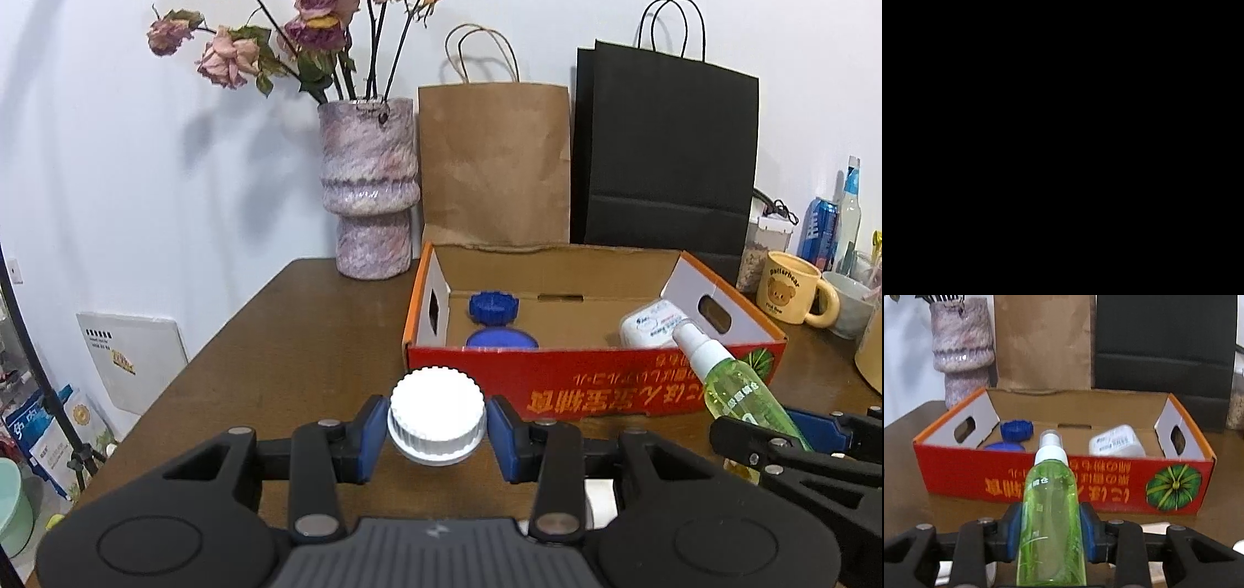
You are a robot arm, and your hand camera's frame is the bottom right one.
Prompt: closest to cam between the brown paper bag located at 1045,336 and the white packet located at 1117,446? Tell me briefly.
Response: the white packet

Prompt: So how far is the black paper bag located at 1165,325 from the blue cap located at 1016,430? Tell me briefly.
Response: Somewhere around 30.9 centimetres.

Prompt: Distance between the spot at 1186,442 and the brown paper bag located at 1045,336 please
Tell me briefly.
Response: Roughly 33.6 centimetres.

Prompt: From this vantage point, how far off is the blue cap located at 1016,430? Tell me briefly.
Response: It's about 44.9 centimetres away.

